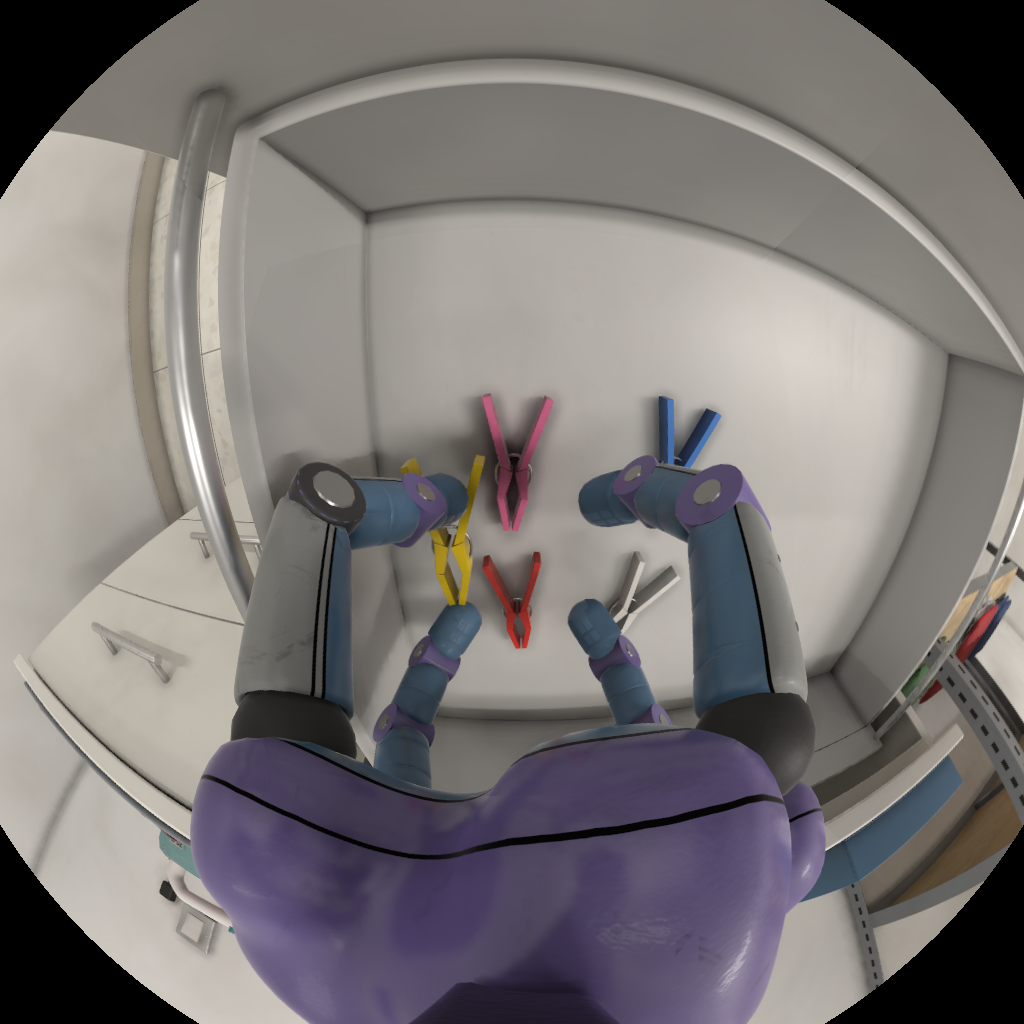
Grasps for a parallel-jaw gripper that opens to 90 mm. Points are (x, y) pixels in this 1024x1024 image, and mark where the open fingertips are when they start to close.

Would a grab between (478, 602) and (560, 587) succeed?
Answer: Yes

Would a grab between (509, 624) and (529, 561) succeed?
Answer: No

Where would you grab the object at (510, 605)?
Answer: [[487, 602], [548, 598]]

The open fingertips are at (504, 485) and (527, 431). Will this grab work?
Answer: No

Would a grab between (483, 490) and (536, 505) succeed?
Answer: Yes

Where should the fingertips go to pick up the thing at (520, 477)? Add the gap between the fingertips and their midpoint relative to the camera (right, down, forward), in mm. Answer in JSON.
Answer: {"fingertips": [[476, 460], [550, 462]], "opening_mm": 41, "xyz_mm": [1, -28, 196]}

